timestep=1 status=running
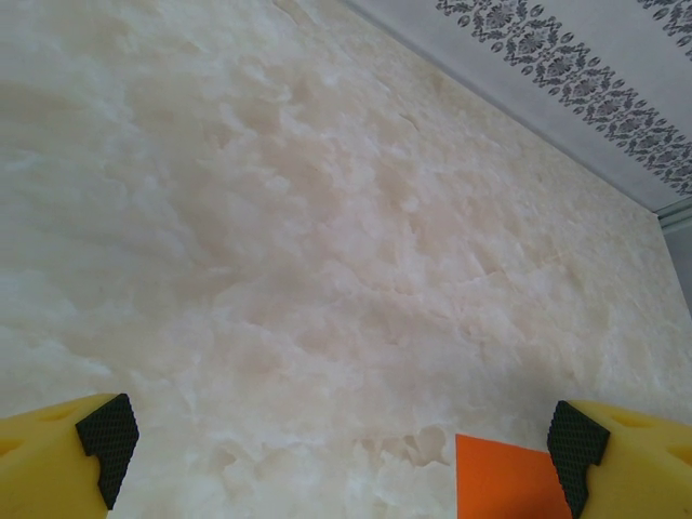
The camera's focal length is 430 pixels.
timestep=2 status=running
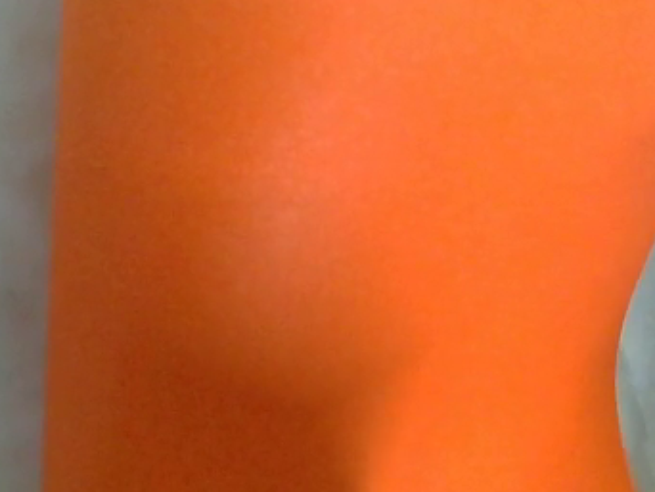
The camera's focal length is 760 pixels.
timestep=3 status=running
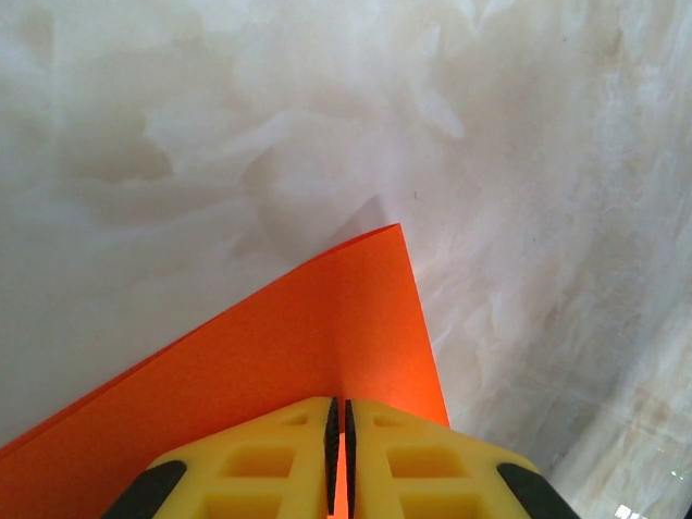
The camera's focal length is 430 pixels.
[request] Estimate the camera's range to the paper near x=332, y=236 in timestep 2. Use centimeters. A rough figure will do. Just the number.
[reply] 9
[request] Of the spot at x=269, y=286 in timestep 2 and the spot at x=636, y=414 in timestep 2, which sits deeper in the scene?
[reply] spot at x=636, y=414 in timestep 2
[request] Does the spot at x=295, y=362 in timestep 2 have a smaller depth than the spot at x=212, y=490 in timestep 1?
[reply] Yes
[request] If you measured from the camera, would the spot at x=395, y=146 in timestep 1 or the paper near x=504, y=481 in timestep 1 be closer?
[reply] paper near x=504, y=481 in timestep 1
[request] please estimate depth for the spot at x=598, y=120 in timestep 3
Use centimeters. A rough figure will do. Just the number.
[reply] 14
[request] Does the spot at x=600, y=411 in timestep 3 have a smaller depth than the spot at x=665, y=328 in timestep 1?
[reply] Yes
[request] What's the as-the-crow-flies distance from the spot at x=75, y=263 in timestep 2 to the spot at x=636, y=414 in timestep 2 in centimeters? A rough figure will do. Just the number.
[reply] 10
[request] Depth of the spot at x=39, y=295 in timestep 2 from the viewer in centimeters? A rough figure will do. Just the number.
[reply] 7
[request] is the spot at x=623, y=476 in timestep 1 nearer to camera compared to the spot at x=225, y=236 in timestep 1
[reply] Yes
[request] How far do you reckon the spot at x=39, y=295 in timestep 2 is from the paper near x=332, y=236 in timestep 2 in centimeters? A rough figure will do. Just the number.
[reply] 3
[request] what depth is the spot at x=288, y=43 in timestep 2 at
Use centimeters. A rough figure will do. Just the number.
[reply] 9
